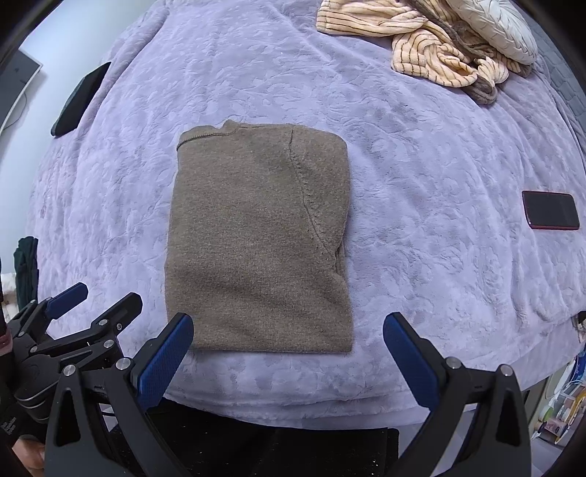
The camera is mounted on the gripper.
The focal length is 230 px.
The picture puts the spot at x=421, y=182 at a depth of 24.0 centimetres.
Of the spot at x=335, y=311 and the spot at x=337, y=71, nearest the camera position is the spot at x=335, y=311.
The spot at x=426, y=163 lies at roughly 24.4 centimetres from the camera.
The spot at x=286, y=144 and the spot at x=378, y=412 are 33.4 centimetres apart.
